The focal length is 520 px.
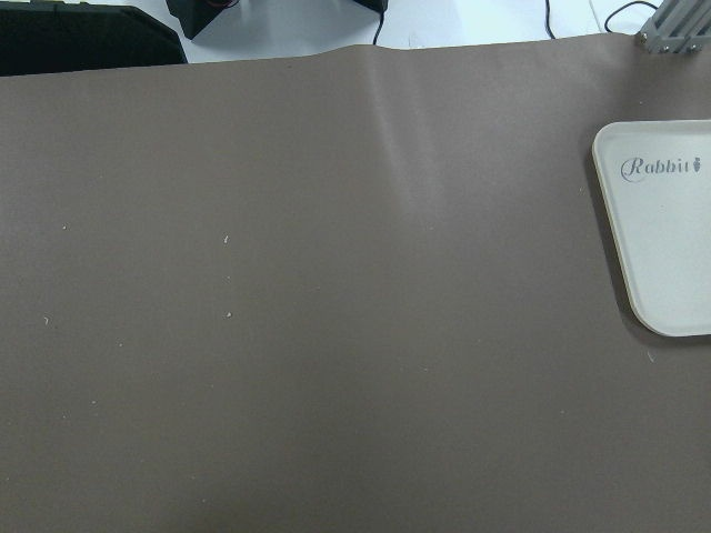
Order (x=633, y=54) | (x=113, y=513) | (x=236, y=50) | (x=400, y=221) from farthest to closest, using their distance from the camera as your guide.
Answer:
(x=236, y=50) → (x=633, y=54) → (x=400, y=221) → (x=113, y=513)

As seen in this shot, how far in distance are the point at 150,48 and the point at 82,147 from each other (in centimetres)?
12.9

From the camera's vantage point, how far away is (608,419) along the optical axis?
17.17 inches

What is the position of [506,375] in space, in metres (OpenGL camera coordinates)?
(0.129, -0.091, -0.444)

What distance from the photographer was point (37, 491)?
0.40m

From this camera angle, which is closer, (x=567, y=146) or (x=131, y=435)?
(x=131, y=435)

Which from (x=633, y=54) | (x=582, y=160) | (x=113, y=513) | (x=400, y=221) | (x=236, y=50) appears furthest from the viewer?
(x=236, y=50)

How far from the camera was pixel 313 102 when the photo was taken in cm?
52.7

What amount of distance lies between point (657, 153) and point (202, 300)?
1.541 ft

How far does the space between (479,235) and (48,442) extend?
40.6 cm

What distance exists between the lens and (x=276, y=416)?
1.392ft

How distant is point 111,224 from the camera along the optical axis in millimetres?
474

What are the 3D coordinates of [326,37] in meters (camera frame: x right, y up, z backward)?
(-0.040, 0.310, -0.690)

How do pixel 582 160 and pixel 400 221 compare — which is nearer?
pixel 400 221

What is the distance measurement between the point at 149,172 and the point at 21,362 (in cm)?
19.9

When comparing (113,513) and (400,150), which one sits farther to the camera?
(400,150)

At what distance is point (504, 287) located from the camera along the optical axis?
0.47 m

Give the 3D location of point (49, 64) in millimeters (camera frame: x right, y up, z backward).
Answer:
(-332, 222, -557)

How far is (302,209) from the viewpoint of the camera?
48.8 centimetres

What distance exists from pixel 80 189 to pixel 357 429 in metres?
0.34

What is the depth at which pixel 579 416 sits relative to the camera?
1.429 feet

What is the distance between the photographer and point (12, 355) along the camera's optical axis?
0.43m

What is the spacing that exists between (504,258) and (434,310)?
85mm
